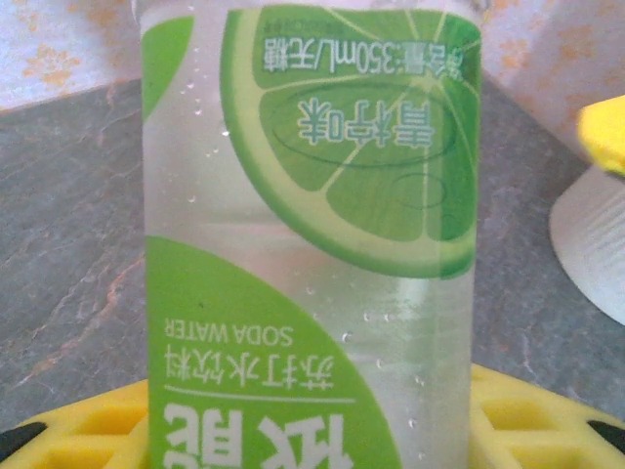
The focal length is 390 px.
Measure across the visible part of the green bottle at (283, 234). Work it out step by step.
Actual size ~ 4.8 cm
Opposite edges: (145, 234), (476, 234)
Apparent size = 476 - 145 = 331 px
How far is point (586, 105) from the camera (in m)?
0.58
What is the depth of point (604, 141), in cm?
17.9
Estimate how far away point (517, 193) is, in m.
0.52
